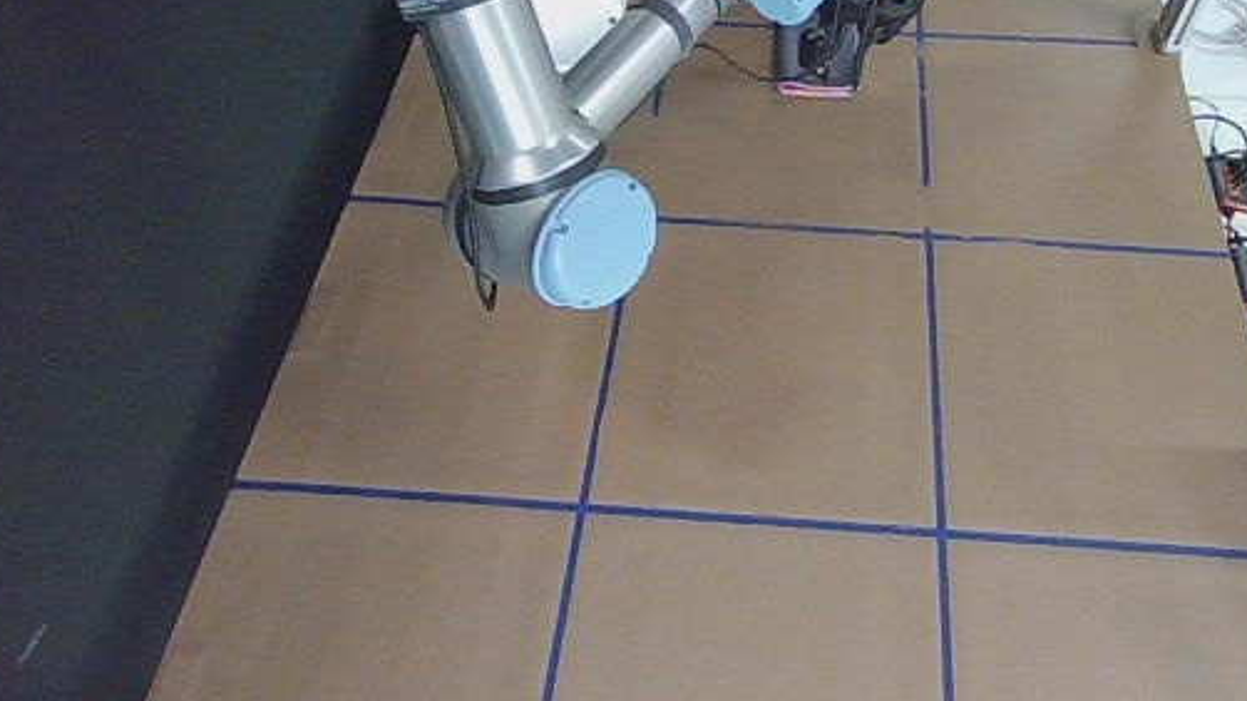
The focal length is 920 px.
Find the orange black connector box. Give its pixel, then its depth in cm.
(1230, 175), 137.8 cm
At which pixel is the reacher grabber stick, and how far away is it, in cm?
(1245, 31), 159.5 cm
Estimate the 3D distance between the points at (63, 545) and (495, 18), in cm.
71.9
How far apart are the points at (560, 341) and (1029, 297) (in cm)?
60.1
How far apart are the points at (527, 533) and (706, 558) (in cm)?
19.9
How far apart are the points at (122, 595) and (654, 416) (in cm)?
61.3
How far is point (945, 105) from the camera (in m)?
1.381
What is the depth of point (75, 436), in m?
0.911
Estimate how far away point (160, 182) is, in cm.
99.5
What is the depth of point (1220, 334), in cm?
114.8
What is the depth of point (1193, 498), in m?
1.028
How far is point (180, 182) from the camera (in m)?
1.036
